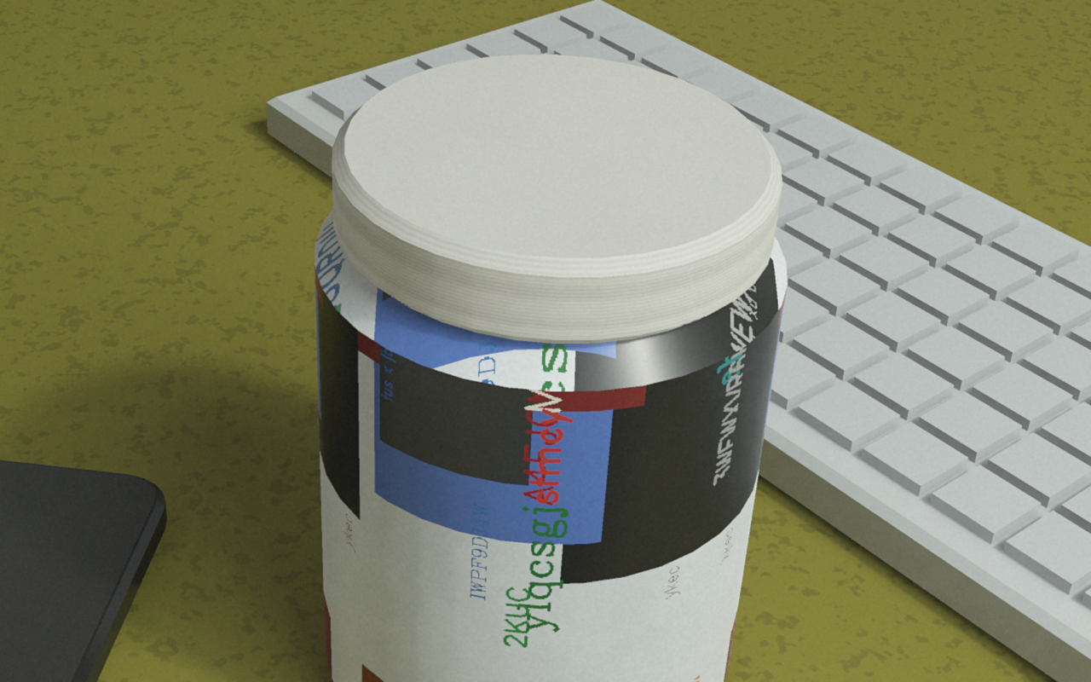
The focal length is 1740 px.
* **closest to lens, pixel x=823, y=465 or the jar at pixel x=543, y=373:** The jar at pixel x=543, y=373
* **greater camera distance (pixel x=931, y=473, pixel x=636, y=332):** Pixel x=931, y=473
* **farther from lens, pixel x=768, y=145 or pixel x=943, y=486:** Pixel x=943, y=486
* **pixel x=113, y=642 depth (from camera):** 13 in
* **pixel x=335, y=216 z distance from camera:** 11 in
